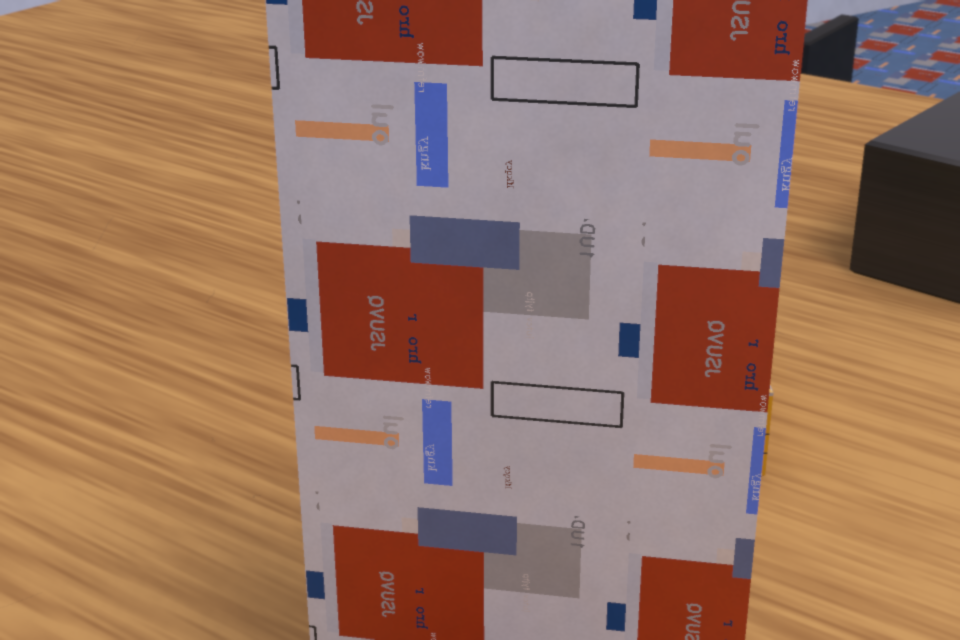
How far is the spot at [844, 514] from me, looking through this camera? ~0.391 m
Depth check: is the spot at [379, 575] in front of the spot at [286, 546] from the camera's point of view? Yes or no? yes
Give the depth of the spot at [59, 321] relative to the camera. ~0.498 m
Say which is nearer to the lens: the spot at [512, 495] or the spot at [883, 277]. the spot at [512, 495]
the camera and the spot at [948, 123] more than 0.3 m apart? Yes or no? yes
